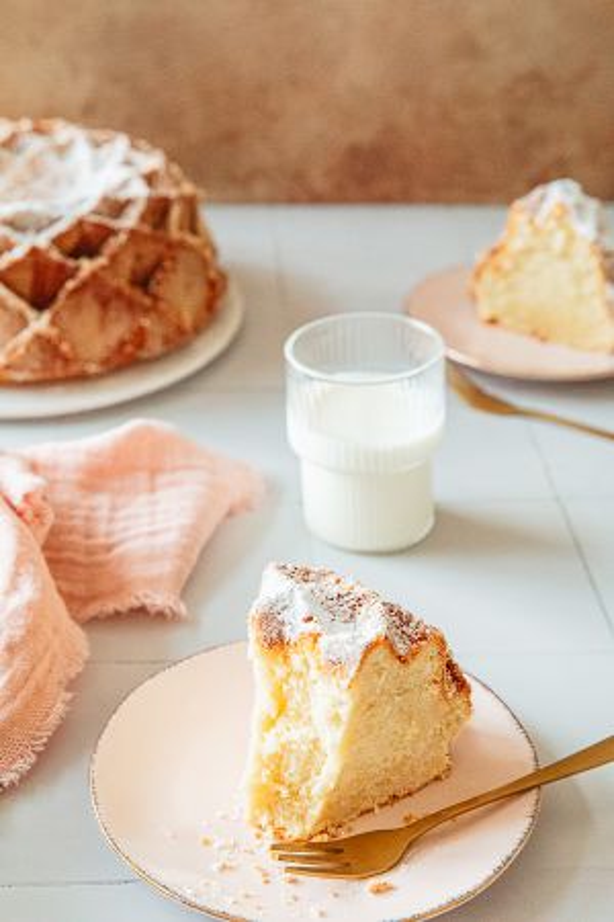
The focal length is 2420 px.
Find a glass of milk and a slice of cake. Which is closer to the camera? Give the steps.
Glass of milk: at (367, 427), depth ~ 110.5 cm
Slice of cake: at (342, 701), depth ~ 90.1 cm
Compare the depths: 90.1 < 110.5
Answer: slice of cake
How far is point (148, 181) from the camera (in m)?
1.299
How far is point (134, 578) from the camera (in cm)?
107.5
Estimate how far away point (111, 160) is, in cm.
132.4
